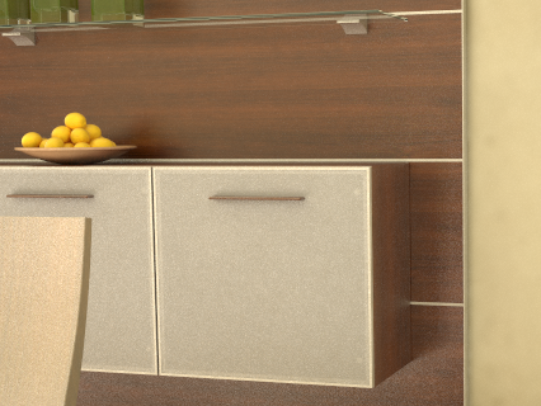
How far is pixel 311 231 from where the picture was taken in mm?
2899

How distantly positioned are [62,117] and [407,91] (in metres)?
1.11

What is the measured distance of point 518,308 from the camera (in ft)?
10.1

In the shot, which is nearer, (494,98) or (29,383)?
(29,383)

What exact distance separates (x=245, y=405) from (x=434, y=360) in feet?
2.01

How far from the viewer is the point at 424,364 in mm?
3160

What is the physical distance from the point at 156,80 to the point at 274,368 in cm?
99

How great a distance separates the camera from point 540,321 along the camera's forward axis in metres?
3.06

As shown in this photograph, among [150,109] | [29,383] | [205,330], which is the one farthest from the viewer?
[150,109]

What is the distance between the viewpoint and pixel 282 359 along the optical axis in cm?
296

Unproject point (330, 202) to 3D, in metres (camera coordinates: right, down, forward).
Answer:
(0.15, 0.00, 2.87)

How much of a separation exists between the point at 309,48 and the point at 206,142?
1.39ft

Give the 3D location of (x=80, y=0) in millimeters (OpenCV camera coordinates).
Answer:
(-566, -611, 3524)

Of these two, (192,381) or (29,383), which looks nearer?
(29,383)

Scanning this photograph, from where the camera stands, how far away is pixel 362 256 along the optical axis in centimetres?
285

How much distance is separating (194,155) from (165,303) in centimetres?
53

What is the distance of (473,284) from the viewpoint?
3128mm

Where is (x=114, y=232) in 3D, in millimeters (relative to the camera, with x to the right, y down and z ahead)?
(-417, 82, 3133)

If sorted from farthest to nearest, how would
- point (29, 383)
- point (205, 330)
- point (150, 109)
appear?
point (150, 109) → point (205, 330) → point (29, 383)

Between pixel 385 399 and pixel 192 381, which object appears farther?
pixel 192 381

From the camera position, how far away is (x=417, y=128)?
312 centimetres

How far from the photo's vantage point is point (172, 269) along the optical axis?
3072 millimetres

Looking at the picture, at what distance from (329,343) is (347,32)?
2.91 feet
